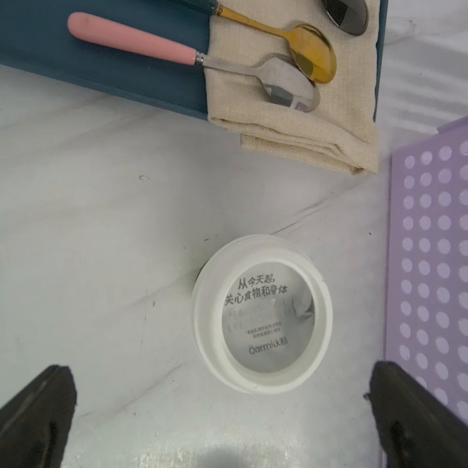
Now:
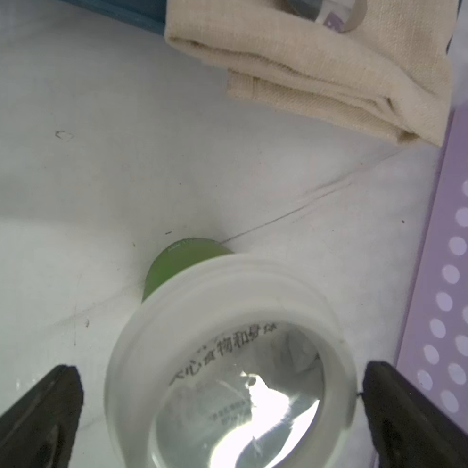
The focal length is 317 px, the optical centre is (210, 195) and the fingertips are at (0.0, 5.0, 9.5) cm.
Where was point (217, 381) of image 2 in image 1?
[251, 311]
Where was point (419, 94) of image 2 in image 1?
[357, 142]
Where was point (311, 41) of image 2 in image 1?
[285, 115]
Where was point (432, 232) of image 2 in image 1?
[392, 239]
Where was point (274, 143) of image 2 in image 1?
[272, 180]
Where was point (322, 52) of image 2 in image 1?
[292, 120]
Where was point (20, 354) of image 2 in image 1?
[110, 323]
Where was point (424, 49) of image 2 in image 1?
[358, 118]
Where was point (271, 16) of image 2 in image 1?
[263, 104]
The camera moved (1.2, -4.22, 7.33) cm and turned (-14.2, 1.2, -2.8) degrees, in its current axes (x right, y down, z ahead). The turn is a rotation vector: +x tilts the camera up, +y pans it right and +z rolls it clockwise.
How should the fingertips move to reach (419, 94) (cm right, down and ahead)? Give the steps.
In image 1: (357, 142)
Lens distortion: small
Corrected for the turn = (357, 142) rotated by (14.2, -1.2, 2.8) degrees = (364, 65)
Shift in x = 364 − 419 = -55 px
Pixels from centre = 364 − 210 = 154 px
Depth = (focal length × move right − pixels from centre × move ahead) / shift = (317 × 1.2 − 154 × 7.33) / (-55) = (380.4 − 1128.82) / (-55) = -748.42 / (-55) = 13.6 cm
Right of the camera ≈ 9.0 cm
Down from the camera ≈ -4.1 cm
Offset = (right, down, depth) − fingertips = (9.0, -4.1, 13.6) − (0.0, 5.0, 9.5) = (9.0, -9.1, 4.1) cm
Between the fingers? no
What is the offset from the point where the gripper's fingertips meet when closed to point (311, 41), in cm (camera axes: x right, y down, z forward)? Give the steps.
In image 1: (285, 115)
Lens distortion: small
Corrected for the turn = (285, 115) rotated by (14.2, -1.2, 2.8) degrees = (291, 29)
Shift in x = 291 − 311 = -20 px
Pixels from centre = 291 − 210 = 81 px
Depth = (focal length × move right − pixels from centre × move ahead) / shift = (317 × 1.2 − 81 × 7.33) / (-20) = (380.4 − 593.73) / (-20) = -213.33 / (-20) = 10.7 cm
Right of the camera ≈ 3.4 cm
Down from the camera ≈ -4.9 cm
Offset = (right, down, depth) − fingertips = (3.4, -4.9, 10.7) − (0.0, 5.0, 9.5) = (3.4, -9.9, 1.2) cm
Between the fingers? no
